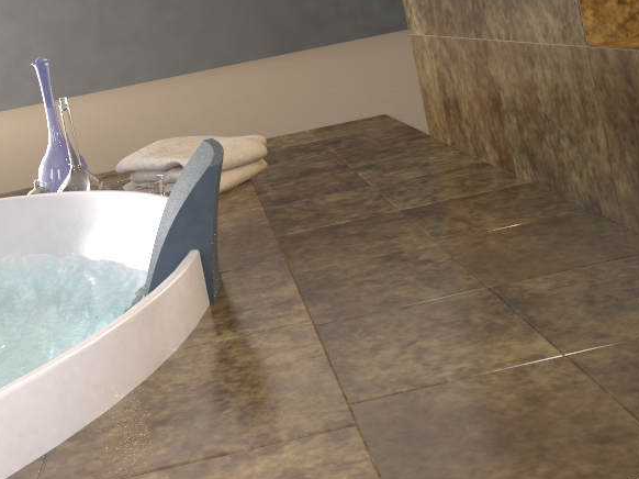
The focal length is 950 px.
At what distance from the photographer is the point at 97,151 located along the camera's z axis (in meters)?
4.68

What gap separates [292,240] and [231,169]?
0.26m

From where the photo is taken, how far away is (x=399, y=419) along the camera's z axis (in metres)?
1.34

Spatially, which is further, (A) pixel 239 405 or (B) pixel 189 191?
(B) pixel 189 191

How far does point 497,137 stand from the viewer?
2.59 meters

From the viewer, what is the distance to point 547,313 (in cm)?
159

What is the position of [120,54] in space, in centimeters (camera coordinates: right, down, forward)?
(-199, -180, 928)

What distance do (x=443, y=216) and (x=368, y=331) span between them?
67cm

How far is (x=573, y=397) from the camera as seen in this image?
1.31 meters

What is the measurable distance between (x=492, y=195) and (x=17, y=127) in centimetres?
533

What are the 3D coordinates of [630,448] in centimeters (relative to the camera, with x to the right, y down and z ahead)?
(34, 22, 117)

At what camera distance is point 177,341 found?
136 cm

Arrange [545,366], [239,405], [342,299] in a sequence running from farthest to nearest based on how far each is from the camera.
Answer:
[342,299], [545,366], [239,405]

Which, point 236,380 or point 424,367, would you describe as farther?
point 424,367

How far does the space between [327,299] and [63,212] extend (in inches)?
29.6

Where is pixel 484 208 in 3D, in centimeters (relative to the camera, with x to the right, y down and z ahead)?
(38, -8, 227)

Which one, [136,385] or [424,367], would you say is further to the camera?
[424,367]

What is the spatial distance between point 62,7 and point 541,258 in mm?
8149

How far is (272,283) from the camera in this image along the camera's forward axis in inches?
61.8

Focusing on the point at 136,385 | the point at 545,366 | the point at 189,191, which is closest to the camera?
the point at 136,385

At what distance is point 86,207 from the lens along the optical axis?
221cm

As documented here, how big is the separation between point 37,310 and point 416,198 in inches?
41.9

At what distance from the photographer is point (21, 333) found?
66.3 inches
